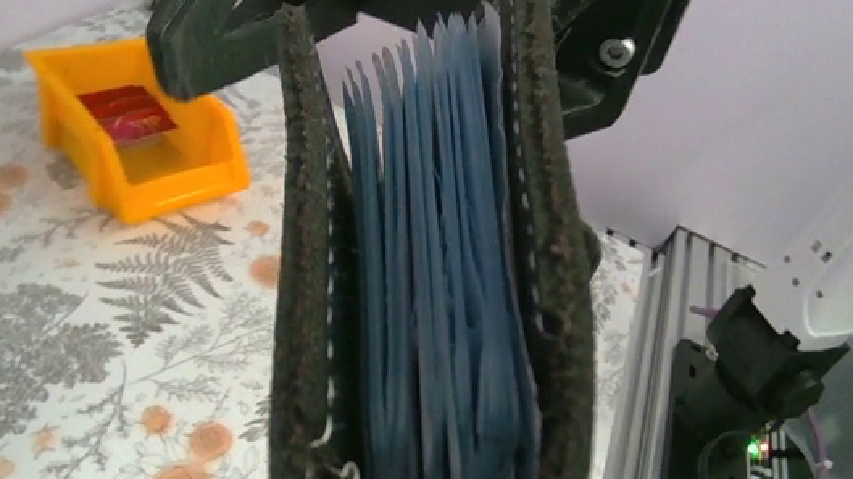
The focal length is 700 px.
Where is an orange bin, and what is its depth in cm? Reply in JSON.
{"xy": [163, 191], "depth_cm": 58.0}
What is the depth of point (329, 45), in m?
0.864
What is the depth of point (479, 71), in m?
0.077
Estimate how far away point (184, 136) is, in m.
0.654
